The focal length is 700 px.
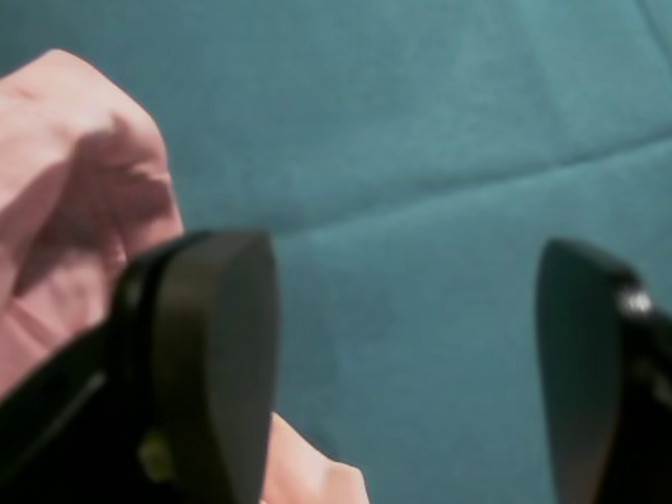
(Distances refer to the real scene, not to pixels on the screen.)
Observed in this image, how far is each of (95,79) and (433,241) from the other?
0.393 ft

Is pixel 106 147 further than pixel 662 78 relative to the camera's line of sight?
No

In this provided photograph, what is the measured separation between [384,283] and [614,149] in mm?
115

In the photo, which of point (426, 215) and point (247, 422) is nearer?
point (247, 422)

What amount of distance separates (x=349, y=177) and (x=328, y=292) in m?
0.046

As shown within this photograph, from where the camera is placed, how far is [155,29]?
0.892 ft

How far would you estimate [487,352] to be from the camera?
23.8cm

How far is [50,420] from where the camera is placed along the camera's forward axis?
0.075m

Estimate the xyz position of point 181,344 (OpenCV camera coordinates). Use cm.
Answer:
(-1.7, 1.1, 8.1)

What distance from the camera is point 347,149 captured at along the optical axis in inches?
10.36

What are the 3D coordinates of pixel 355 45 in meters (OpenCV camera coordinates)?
(0.009, -0.080, 0.281)

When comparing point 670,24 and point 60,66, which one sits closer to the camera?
point 60,66

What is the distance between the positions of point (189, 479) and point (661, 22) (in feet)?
1.001

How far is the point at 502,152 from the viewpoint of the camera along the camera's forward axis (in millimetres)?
271

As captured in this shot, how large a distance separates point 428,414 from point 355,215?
0.248 feet

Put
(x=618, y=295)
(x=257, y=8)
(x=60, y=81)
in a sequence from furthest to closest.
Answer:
(x=257, y=8)
(x=60, y=81)
(x=618, y=295)

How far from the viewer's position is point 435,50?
0.285 metres

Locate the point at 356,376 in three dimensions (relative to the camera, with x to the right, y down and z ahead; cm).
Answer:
(0.7, 4.2, 23.0)

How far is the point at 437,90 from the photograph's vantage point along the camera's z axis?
0.912 ft

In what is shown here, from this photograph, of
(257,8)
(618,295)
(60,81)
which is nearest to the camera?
(618,295)

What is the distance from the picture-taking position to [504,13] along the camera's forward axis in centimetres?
29.8

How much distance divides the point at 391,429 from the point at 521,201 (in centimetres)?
10.2

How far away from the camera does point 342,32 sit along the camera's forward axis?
0.283 metres
